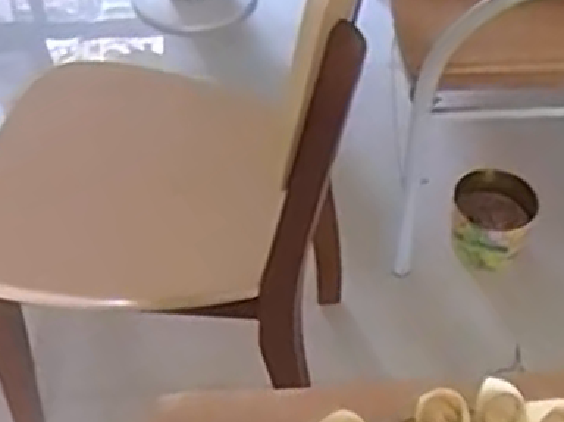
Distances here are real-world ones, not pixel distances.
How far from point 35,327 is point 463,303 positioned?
2.815 feet

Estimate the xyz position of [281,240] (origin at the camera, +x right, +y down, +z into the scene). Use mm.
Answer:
(-1, 34, 1098)

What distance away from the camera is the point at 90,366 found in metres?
1.529

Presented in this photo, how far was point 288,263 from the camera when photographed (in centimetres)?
114.0

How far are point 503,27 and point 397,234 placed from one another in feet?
1.368

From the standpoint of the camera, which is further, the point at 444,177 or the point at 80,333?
the point at 444,177

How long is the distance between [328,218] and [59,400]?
51.8 centimetres

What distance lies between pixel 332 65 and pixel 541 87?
0.734 meters

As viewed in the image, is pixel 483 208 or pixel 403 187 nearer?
pixel 403 187

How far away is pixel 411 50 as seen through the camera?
1.699 metres

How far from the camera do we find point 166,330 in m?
1.485

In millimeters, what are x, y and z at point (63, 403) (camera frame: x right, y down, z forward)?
(-347, 305, 1538)

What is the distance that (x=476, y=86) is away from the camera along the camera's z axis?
59.65 inches

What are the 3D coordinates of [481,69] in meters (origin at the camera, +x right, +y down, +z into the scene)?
(0.323, -0.229, 1.519)

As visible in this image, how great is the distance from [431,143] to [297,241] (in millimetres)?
542

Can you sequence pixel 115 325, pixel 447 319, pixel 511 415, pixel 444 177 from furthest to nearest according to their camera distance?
pixel 447 319, pixel 444 177, pixel 115 325, pixel 511 415

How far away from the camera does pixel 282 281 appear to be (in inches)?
45.29

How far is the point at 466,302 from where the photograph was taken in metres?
1.920

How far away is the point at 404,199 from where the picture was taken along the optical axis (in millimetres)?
1615

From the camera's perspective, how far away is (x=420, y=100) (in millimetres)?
1473

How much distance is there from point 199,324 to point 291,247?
424 millimetres

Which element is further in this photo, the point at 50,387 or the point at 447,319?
the point at 447,319

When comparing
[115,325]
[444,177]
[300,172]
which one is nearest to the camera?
[300,172]
